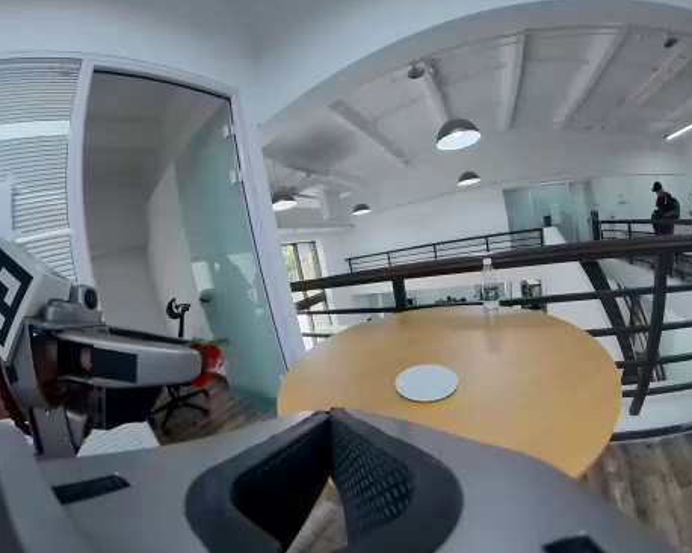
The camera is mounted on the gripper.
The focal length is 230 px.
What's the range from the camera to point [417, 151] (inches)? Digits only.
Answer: 218.3
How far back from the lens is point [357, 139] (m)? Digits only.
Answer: 4.413
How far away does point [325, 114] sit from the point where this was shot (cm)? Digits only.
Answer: 342.7
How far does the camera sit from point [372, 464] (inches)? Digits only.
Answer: 2.5
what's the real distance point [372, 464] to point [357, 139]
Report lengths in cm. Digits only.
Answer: 524.1
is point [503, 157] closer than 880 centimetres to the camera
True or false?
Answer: true
